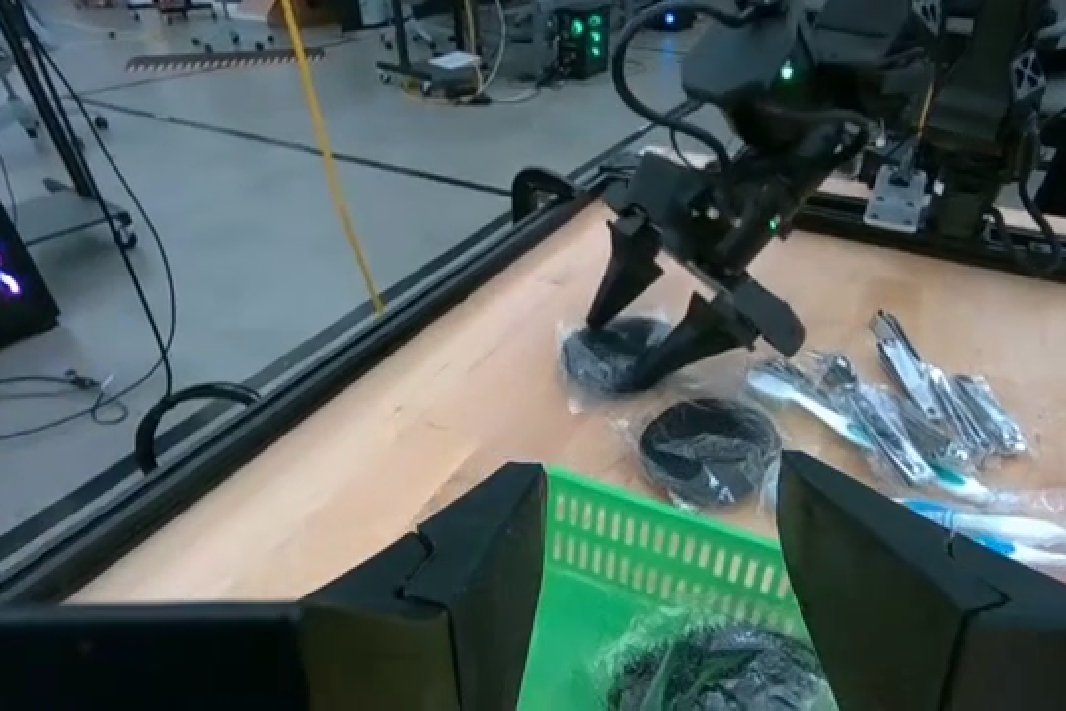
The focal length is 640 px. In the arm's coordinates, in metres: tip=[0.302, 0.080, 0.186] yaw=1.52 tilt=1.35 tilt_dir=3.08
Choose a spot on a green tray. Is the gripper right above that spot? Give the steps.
Green tray: at (644, 559)
Where the gripper would land: below the picture
Offset right in the picture ~ 0.015 m
Offset up in the picture ~ 0.116 m
Picture right, in the arm's axes = (cos(yaw), sin(yaw)) = (cos(1.52), sin(1.52)) = (0.051, 0.999)
Picture up, in the arm's axes = (-sin(yaw), cos(yaw)) = (-0.999, 0.051)
Move = offset right * picture right + offset up * picture up = 0.015 * (0.051, 0.999) + 0.116 * (-0.999, 0.051) = (-0.115, 0.021) m
Target = tip + move = (0.302, 0.080) + (-0.115, 0.021) = (0.187, 0.101) m
Length of the move = sqrt((-0.115)**2 + 0.021**2) = 0.117 m
Lined up (within 0.02 m)? 0.117 >= 0.02, so no
